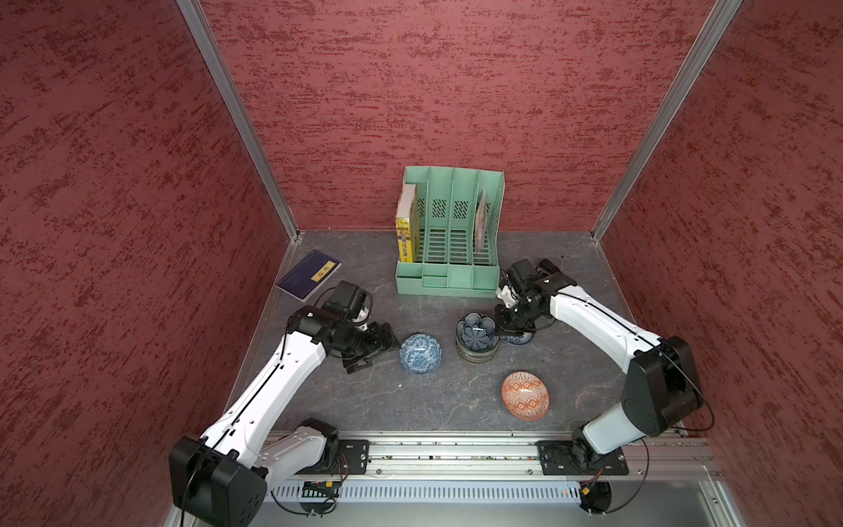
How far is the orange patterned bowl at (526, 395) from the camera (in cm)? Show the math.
Edge pixels: (510, 410), (541, 380)
True size ~ 11.2 cm
Size in pixels = sqrt((541 - 510)**2 + (410 - 380)**2) = 43 px
Focal length ~ 320 px
Depth = focal length * true size / size in pixels = 320 * 11.2 / 43 = 83.3 cm
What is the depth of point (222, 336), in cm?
85.9
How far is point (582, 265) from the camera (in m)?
1.148
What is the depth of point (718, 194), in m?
0.750
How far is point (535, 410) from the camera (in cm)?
80.5
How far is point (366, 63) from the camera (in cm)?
80.9
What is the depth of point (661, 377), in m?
0.441
